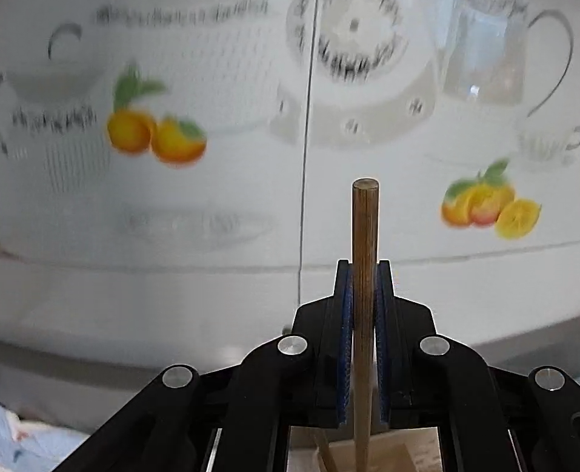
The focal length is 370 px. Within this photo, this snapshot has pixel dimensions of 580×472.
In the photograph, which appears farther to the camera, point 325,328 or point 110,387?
point 110,387

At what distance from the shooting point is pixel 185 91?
7.87 inches

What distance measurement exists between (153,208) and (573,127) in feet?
1.054

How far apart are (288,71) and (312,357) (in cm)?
16.8

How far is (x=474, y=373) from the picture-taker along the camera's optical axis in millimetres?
68

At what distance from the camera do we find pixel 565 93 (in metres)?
0.211

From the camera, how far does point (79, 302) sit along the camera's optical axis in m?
0.271

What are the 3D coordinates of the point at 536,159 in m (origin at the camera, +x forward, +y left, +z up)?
(0.237, -0.188, 0.055)

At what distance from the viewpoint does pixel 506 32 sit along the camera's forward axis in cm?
18.8

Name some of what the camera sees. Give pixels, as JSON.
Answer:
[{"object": "wooden chopstick", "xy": [362, 331]}]

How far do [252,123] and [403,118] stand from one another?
0.094m

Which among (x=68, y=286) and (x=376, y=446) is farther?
(x=68, y=286)

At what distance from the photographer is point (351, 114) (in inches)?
8.41

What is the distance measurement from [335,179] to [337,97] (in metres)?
0.053

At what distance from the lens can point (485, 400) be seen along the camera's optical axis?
2.37 inches

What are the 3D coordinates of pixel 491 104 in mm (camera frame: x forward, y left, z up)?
(214, -135, 87)

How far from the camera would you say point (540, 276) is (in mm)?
300

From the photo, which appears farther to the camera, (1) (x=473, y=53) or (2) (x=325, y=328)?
(1) (x=473, y=53)
